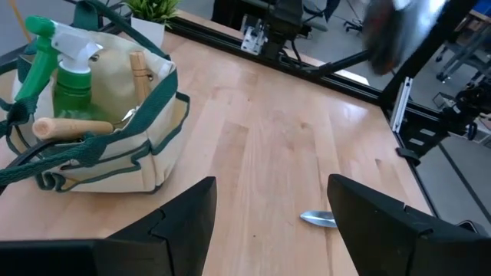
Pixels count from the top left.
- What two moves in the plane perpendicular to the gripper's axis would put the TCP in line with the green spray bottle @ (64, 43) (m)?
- 0.174 m to the left, then 0.062 m up
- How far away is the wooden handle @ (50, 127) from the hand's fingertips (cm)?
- about 16.6 cm
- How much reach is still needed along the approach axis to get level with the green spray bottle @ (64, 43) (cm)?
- about 13.8 cm
